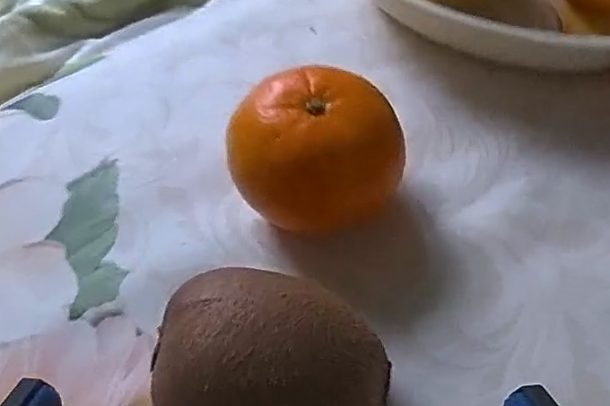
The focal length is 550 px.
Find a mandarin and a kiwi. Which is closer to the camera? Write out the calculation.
Mandarin: at (316, 148), depth ≈ 15.9 cm
Kiwi: at (271, 366), depth ≈ 12.9 cm
Depths: 12.9 < 15.9
Answer: kiwi
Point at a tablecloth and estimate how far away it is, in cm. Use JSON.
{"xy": [603, 267], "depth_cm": 16.8}
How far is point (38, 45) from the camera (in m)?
0.564
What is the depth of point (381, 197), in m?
0.171
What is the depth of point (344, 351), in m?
0.134
